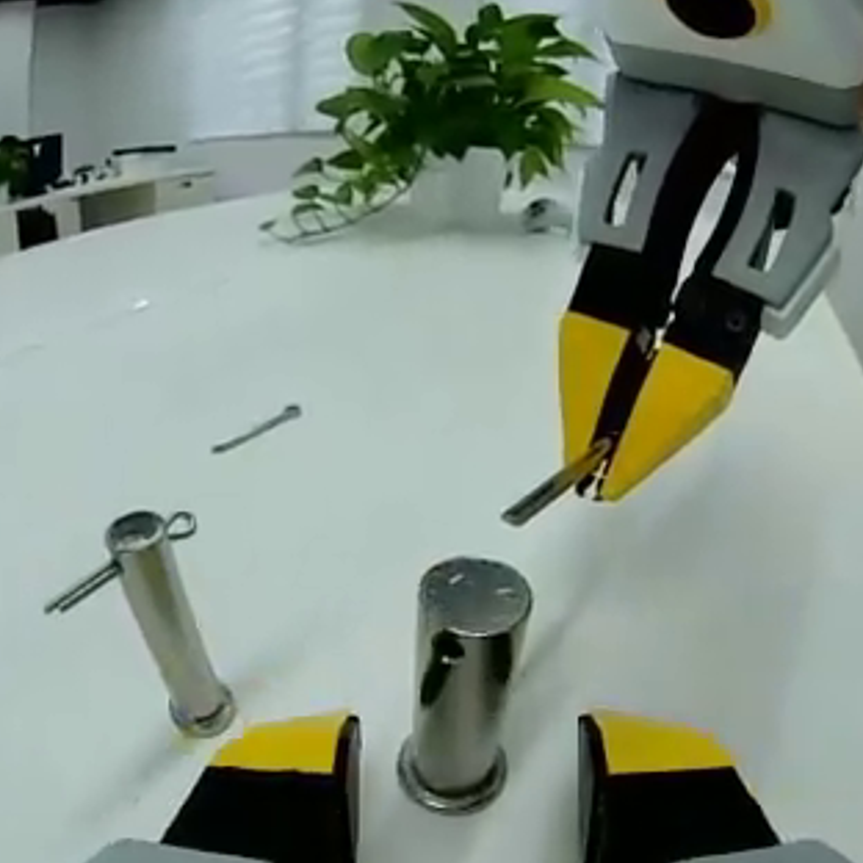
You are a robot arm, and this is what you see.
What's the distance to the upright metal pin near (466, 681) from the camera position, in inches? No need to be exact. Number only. 4
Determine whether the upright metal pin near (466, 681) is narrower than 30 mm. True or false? true
